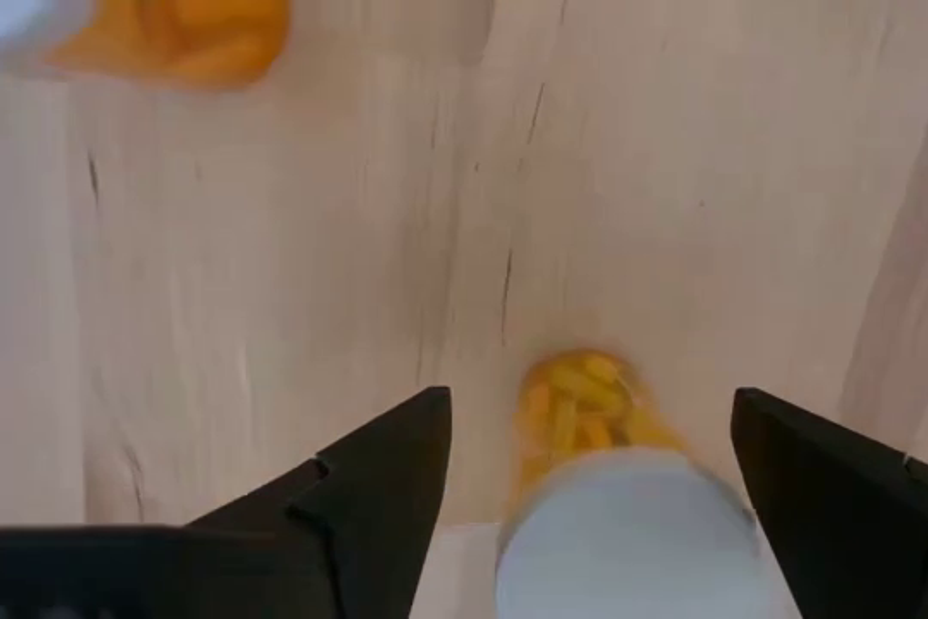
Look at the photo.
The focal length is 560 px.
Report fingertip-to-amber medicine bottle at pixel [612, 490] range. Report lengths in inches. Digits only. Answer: 1.1
